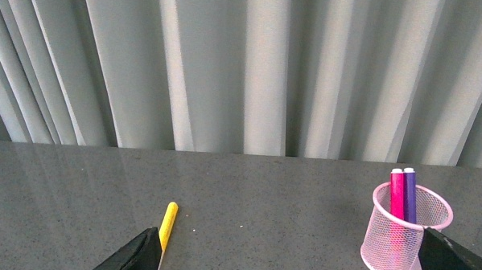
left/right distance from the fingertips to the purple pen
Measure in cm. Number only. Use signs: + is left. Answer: -17.4
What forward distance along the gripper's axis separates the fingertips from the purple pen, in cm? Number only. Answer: 25.0
